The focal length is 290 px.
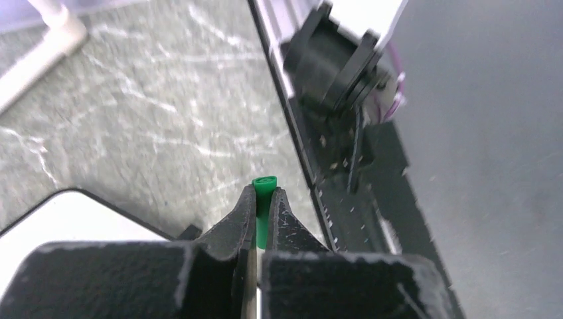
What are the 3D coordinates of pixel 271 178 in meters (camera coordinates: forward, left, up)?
(0.143, 0.004, -0.008)

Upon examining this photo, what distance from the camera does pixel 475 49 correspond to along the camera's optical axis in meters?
0.410

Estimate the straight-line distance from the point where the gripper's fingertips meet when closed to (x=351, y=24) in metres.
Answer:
0.170

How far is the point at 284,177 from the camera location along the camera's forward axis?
1.202 ft

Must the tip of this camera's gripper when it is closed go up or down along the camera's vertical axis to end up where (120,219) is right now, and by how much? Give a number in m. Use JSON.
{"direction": "down", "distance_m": 0.048}

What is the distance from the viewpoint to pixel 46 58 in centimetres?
38.5

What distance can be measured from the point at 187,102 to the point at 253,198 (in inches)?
11.99

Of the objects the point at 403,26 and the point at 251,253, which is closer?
the point at 251,253

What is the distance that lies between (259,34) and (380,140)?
0.233 meters

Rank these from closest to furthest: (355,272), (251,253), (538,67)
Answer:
(355,272) < (251,253) < (538,67)

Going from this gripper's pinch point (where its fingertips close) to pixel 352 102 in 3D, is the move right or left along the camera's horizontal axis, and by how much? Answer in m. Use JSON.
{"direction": "right", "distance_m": 0.073}

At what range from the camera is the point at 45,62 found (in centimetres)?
38.7

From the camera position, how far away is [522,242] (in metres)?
0.345

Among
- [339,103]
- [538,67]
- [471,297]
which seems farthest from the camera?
[538,67]

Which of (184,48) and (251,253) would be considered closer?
(251,253)

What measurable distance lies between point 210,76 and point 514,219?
0.436 meters

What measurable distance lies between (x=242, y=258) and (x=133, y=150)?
360mm

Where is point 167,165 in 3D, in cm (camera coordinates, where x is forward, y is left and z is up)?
(36.9, 14.6, -0.6)

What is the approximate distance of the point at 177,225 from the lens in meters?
0.352

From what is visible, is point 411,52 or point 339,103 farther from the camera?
point 411,52

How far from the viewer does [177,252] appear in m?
0.035

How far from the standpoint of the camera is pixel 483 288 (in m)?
0.333

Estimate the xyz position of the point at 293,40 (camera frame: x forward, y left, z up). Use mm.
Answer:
(255, -11, 107)

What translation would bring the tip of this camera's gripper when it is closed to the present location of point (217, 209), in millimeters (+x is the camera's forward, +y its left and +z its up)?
(207, 73, -43)

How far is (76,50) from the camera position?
1.342 ft

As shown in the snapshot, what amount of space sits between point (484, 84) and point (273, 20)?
0.314 meters

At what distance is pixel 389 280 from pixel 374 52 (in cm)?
23.5
